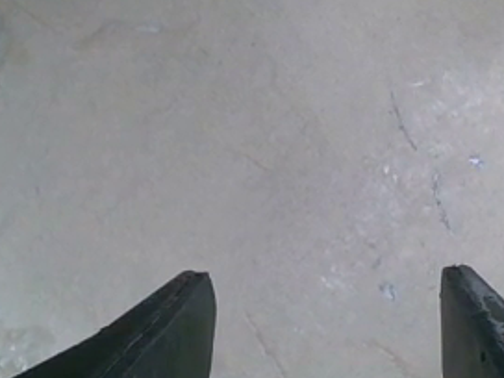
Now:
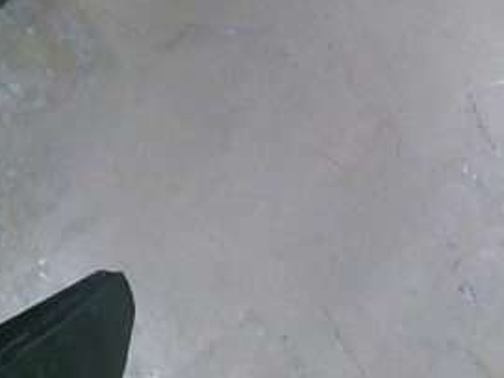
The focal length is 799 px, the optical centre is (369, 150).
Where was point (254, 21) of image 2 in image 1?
[176, 18]
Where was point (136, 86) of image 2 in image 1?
[50, 84]
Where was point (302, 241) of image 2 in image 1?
[225, 244]
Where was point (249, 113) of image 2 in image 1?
[170, 114]
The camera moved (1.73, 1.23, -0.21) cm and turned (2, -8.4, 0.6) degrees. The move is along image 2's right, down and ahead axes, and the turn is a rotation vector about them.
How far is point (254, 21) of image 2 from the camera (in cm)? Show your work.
Same point in image 1: (176, 18)
Lens distortion: small
Without the rotation = (176, 18) rotated by (-2, 8.4, -0.6) degrees = (296, 51)
Shift in x = 296 − 254 = 42 px
Pixels from centre = 296 − 369 = -73 px
Depth = (focal length × move right − pixels from centre × move ahead) ÷ shift = (799 × 1.73 − (-73) × (-0.21)) ÷ 42 = (1382.27 − 15.33) ÷ 42 = 1366.94 ÷ 42 = 32.5 cm
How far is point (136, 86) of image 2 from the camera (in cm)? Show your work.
Same point in image 1: (50, 84)
Lens distortion: small
Without the rotation = (50, 84) rotated by (-2, 8.4, -0.6) degrees = (179, 117)
Shift in x = 179 − 136 = 43 px
Pixels from centre = 179 − 369 = -190 px
Depth = (focal length × move right − pixels from centre × move ahead) ÷ shift = (799 × 1.73 − (-190) × (-0.21)) ÷ 43 = (1382.27 − 39.9) ÷ 43 = 1342.37 ÷ 43 = 31.2 cm
